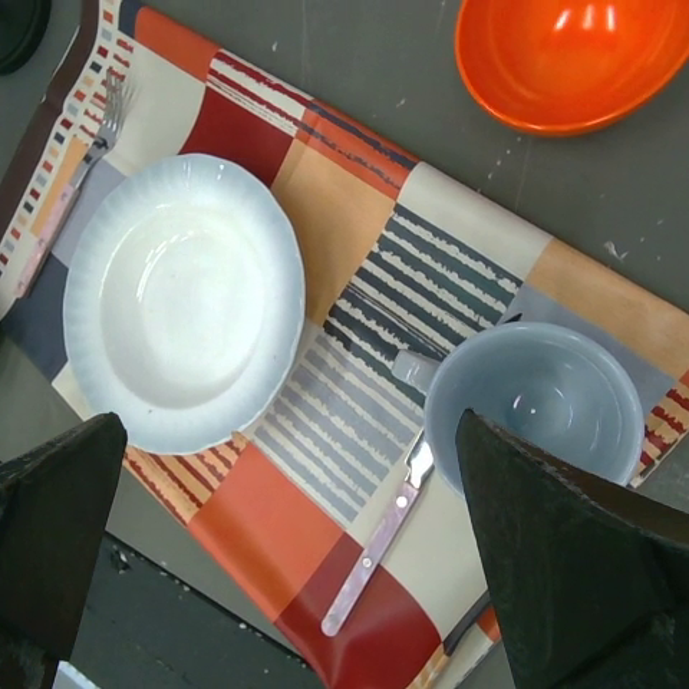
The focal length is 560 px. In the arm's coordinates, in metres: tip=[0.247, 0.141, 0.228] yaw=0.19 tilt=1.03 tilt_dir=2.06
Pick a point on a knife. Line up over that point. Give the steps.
Knife: at (383, 538)
Where the gripper would land: (448, 412)
Gap right in the image ≈ -0.042 m
Gap up in the image ≈ -0.080 m
Image right, in the arm's axes = (cos(yaw), sin(yaw)) = (cos(0.19), sin(0.19)) = (0.982, 0.189)
Image up, in the arm's axes = (-sin(yaw), cos(yaw)) = (-0.189, 0.982)
Move = gap right · image right + gap up · image up = -0.042 · (0.982, 0.189) + (-0.080) · (-0.189, 0.982) = (-0.026, -0.086) m
Goal = tip + move = (0.247, 0.141) + (-0.026, -0.086) = (0.221, 0.055) m
Distance to move = √((-0.026)² + (-0.086)²) = 0.090 m
Lined up before moving (within 0.02 m)? 0.090 ≥ 0.02, so no
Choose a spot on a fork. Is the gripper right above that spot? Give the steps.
Fork: at (102, 142)
Where the gripper would land: (448, 412)
Gap right in the image ≈ -0.286 m
Gap up in the image ≈ 0.225 m
Image right, in the arm's axes = (cos(yaw), sin(yaw)) = (cos(0.19), sin(0.19)) = (0.982, 0.189)
Image up, in the arm's axes = (-sin(yaw), cos(yaw)) = (-0.189, 0.982)
Move = gap right · image right + gap up · image up = -0.286 · (0.982, 0.189) + 0.225 · (-0.189, 0.982) = (-0.323, 0.167) m
Goal = tip + move = (0.247, 0.141) + (-0.323, 0.167) = (-0.076, 0.308) m
Distance to move = √((-0.323)² + 0.167²) = 0.364 m
Lined up (within 0.02 m)? 0.364 ≥ 0.02, so no
